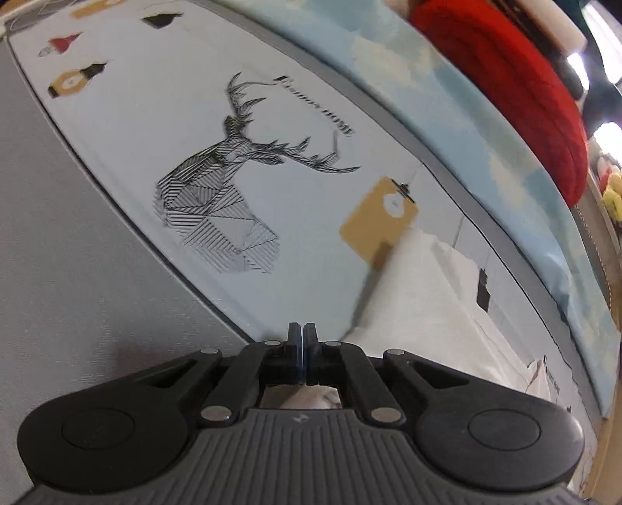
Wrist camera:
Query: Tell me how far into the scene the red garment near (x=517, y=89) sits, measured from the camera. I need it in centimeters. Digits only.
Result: 37.3
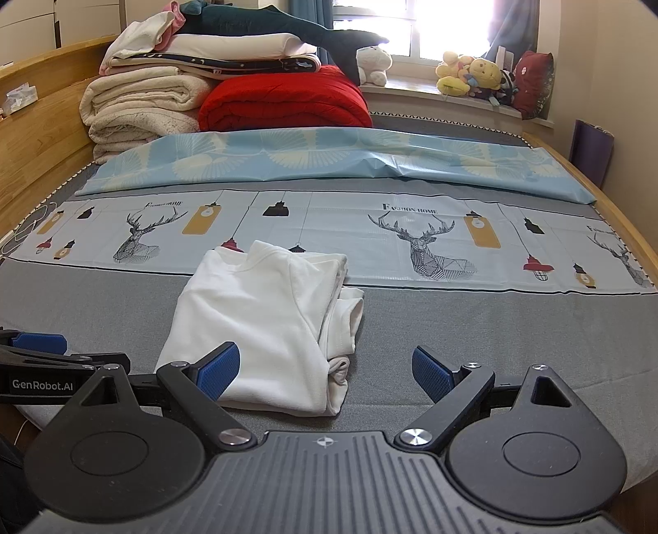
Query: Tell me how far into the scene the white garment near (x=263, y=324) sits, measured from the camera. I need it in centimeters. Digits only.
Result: 37.1
